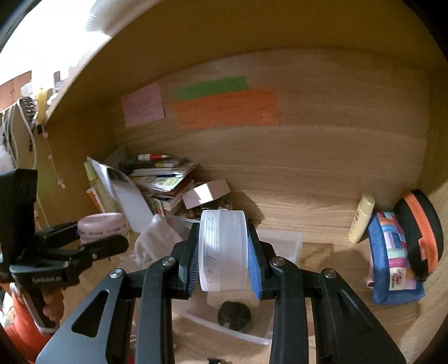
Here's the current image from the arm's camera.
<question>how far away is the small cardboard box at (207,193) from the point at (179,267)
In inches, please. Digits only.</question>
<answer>9.2</answer>
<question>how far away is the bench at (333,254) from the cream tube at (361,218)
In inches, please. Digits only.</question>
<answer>3.2</answer>
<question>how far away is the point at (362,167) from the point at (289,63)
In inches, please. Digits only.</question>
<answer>8.2</answer>
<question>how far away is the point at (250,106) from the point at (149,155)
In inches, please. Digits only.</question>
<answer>9.7</answer>
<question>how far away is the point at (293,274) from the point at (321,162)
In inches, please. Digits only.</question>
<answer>9.9</answer>
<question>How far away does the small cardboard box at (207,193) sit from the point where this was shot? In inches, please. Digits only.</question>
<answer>12.0</answer>
